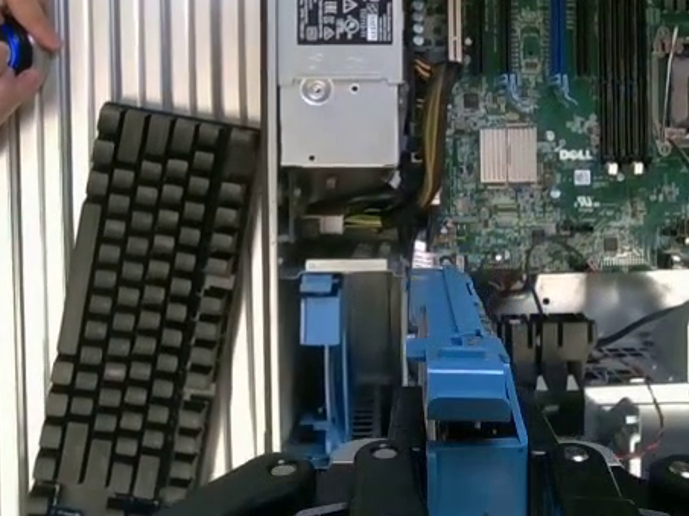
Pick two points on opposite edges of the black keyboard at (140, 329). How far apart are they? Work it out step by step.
Physical size ≈ 12.2 cm
Edges: (63, 316), (225, 345)
Size in the image = √((225 - 63)² + (345 - 316)²) = 165 px
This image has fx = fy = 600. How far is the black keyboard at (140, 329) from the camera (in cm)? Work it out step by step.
Depth = focal length × physical size / size in the image = 600 × 12.2 / 165 = 44.4 cm
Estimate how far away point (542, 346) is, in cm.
39.5
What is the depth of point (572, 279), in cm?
48.1
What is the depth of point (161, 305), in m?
0.45
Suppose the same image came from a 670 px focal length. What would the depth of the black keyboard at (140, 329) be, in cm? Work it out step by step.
Depth = focal length × physical size / size in the image = 670 × 12.2 / 165 = 49.5 cm
